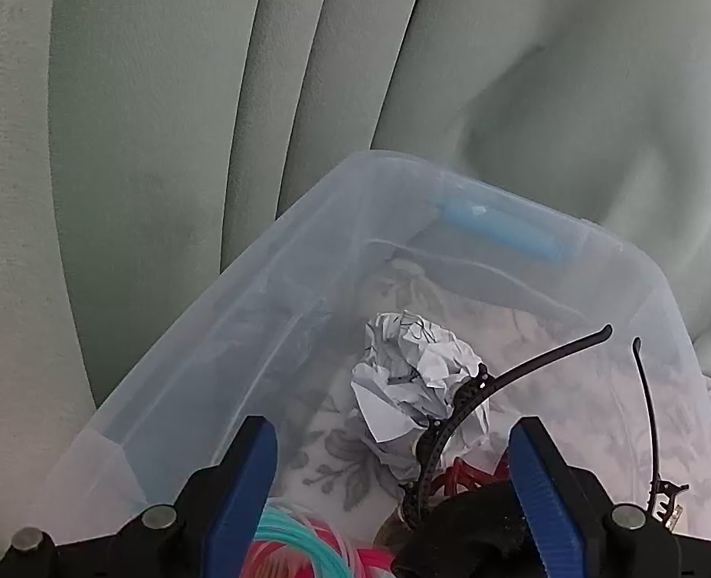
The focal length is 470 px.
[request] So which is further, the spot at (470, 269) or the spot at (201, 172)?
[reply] The spot at (470, 269).
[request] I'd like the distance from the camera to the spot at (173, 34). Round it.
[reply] About 15 cm.
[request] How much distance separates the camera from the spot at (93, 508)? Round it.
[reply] About 10 cm.
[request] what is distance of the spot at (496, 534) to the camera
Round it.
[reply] About 12 cm.
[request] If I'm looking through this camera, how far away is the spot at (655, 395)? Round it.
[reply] About 19 cm.
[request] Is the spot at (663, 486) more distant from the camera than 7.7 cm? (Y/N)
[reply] Y.
